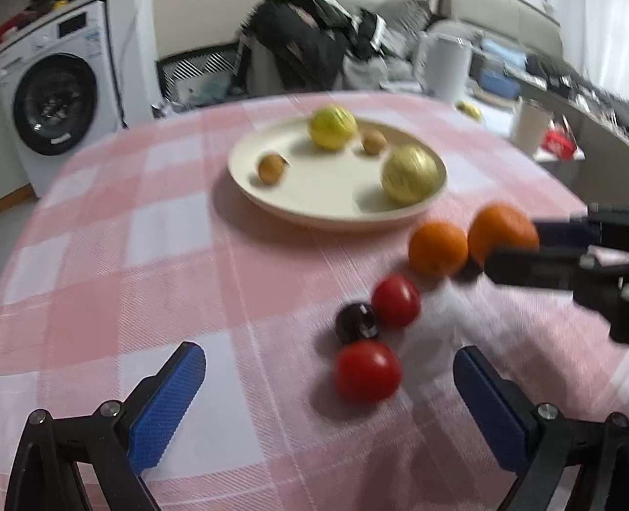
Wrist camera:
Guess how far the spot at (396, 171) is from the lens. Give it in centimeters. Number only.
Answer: 21.9
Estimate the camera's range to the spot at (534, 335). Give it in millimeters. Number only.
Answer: 159
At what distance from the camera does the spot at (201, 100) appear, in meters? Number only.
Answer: 1.452
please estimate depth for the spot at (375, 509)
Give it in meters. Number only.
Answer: 0.098
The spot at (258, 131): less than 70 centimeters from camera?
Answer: yep
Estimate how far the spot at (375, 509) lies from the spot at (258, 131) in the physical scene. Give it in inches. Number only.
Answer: 12.7
